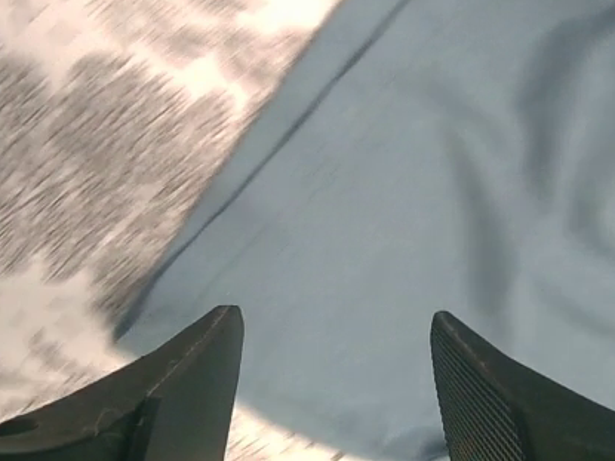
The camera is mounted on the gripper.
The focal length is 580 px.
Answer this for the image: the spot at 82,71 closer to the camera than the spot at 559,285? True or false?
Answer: true
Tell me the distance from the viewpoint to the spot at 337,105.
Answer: around 213 mm
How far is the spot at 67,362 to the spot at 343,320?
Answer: around 108 mm
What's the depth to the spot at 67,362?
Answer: around 215 mm
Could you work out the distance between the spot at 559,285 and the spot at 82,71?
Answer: around 225 mm
